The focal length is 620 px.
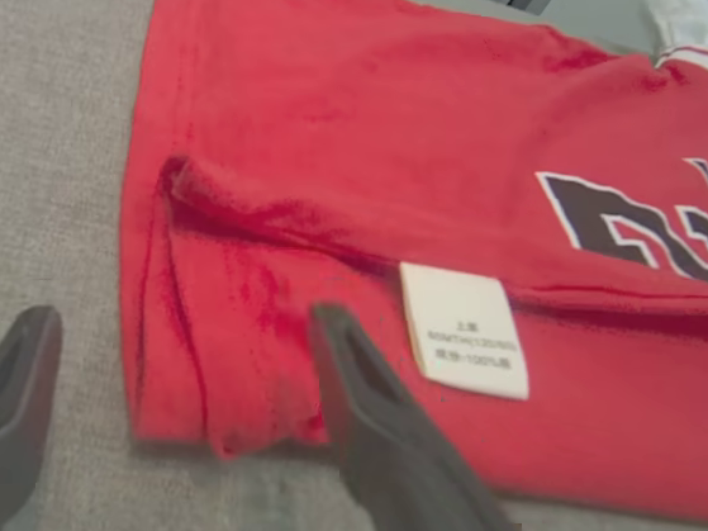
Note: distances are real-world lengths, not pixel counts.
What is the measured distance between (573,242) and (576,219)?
0.044ft

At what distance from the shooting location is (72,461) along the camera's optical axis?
10.6 cm

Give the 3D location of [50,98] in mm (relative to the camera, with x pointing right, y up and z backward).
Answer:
(-84, 47, -161)

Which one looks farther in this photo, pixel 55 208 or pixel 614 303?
pixel 614 303

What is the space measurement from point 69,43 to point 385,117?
0.103 m

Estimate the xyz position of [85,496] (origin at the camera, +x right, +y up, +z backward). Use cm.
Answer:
(-4.8, -4.2, -10.4)

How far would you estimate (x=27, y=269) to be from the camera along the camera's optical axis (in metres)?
0.125

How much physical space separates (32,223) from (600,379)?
0.139 m

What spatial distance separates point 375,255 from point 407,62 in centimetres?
11.3

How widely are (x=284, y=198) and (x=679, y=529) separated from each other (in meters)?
0.123

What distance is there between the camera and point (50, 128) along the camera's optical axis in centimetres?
15.4

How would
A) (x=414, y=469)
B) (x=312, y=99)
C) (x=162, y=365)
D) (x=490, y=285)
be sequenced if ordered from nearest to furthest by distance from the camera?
(x=414, y=469) < (x=162, y=365) < (x=490, y=285) < (x=312, y=99)

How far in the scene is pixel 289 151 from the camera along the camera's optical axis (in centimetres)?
18.0

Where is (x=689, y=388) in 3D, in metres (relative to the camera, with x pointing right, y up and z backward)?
(0.082, -0.031, -0.177)

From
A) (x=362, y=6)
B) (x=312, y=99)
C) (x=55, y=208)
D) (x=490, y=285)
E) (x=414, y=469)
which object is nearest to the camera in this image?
(x=414, y=469)

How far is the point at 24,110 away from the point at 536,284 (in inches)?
5.51

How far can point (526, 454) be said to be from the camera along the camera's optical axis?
0.140m

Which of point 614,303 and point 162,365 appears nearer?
point 162,365

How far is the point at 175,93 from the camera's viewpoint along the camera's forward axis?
0.586ft

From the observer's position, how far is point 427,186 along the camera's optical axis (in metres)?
0.195

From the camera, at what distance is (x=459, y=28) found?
0.871 feet

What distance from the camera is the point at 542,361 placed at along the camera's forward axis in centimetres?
15.7

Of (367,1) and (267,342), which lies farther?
(367,1)
